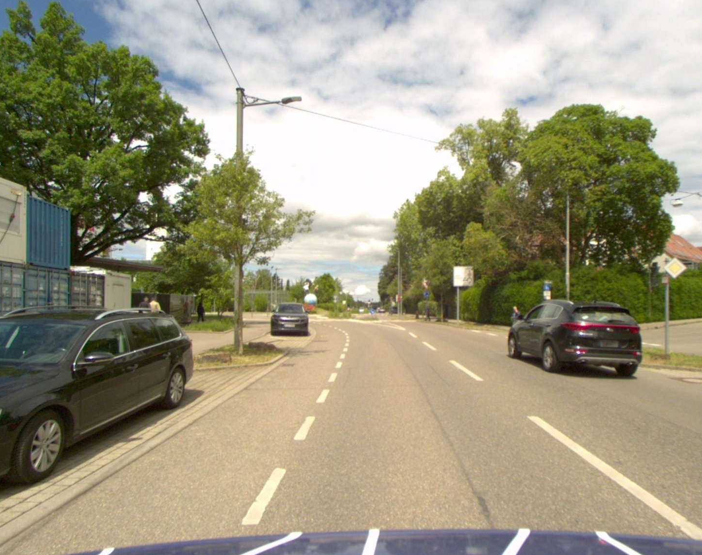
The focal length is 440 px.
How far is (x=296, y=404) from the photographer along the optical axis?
7557mm

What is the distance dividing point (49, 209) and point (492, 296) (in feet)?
96.5

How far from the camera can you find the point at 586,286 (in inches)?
1099

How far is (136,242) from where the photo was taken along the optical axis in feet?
96.0

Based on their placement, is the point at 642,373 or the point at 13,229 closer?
the point at 642,373

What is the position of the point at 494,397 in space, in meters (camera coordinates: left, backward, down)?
(-2.56, -7.57, 2.12)

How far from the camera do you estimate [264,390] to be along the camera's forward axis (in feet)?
29.0

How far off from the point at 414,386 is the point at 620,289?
25168 mm

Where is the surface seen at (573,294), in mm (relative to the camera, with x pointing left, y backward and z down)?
(-14414, -27662, 1111)

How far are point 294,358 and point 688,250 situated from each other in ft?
226

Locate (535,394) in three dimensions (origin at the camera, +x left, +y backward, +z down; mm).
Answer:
(-3411, -7802, 2142)

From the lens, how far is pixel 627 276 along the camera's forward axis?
28.7 metres

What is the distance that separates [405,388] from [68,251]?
1686cm

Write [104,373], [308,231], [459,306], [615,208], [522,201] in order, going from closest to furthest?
[104,373] → [308,231] → [615,208] → [522,201] → [459,306]

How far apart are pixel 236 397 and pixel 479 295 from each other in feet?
113

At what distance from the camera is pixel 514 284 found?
32.8 metres

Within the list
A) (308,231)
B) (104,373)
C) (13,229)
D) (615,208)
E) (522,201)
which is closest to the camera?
(104,373)

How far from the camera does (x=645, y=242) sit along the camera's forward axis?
28818 millimetres

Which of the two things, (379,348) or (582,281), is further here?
(582,281)

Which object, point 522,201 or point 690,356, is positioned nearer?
point 690,356

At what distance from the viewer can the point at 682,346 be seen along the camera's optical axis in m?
17.3

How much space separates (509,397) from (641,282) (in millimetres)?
27069

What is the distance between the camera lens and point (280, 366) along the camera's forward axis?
12060 millimetres
